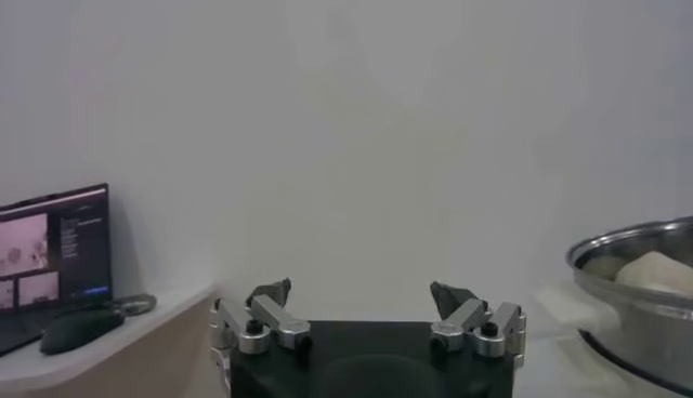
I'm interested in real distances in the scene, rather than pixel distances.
measured distance pixel 435,49 to pixel 569,319: 21.4 inches
range pixel 517,273 to pixel 342,286: 13.3 inches
camera depth of pixel 280,222: 29.1 inches
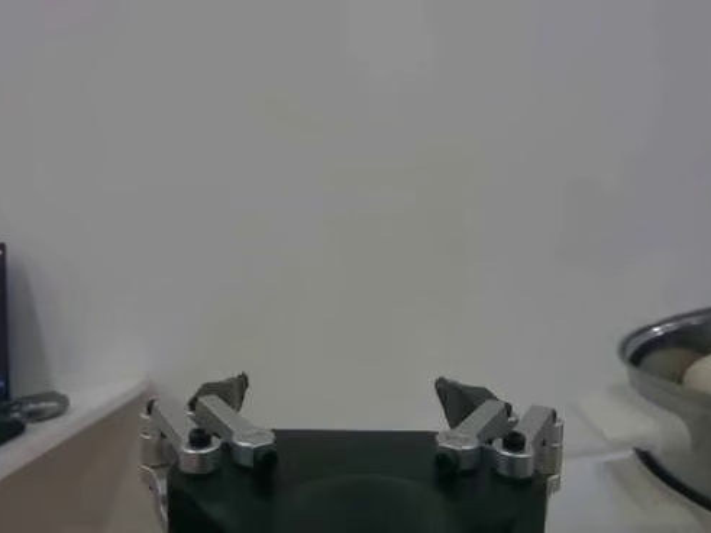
measured distance pixel 600,309 to pixel 642,387: 14.9 inches
range pixel 157,99 to pixel 546,348: 27.2 inches
camera depth of pixel 546,348: 27.3 inches
